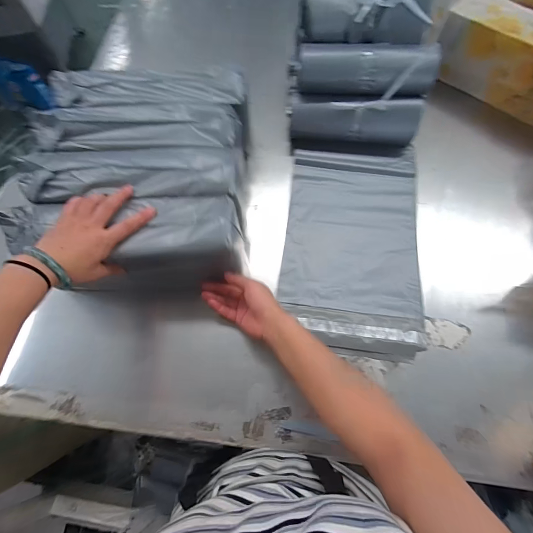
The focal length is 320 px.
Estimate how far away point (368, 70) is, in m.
0.525
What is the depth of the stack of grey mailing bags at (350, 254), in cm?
55.8
